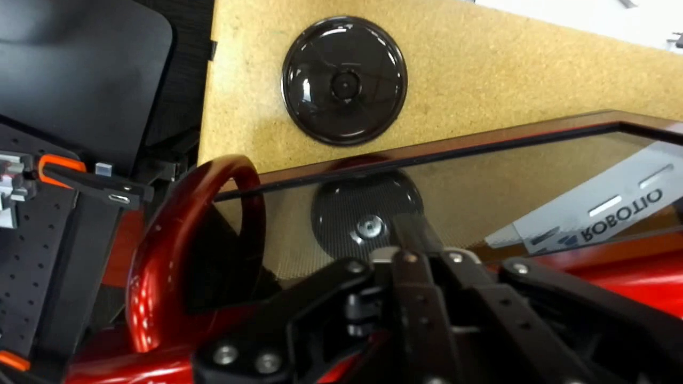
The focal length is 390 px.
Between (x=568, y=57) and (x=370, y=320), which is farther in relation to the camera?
(x=568, y=57)

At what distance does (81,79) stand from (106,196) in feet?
0.388

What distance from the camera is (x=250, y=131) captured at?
404 millimetres

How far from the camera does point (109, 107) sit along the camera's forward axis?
0.395 metres

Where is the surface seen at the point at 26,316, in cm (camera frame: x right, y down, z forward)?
(-36.3, 14.1, 45.2)

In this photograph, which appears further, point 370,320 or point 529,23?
point 529,23

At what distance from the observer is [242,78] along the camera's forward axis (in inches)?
15.31

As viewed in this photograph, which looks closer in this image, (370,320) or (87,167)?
(370,320)

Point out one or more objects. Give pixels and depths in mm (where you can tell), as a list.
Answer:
- door window [481,198]
- dark round lid [344,80]: 381 mm

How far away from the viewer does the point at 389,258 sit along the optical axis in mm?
137

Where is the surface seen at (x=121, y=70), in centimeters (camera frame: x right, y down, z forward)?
(-21.6, -12.2, 38.5)

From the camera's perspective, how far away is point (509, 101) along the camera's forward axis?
0.403 meters

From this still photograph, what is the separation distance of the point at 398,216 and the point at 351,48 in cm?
25.5

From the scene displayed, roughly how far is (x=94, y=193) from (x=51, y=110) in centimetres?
9.7

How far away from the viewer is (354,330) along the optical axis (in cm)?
12.3

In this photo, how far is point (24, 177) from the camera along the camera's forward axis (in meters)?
0.400

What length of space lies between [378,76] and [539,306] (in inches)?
12.09

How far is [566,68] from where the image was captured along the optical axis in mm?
396
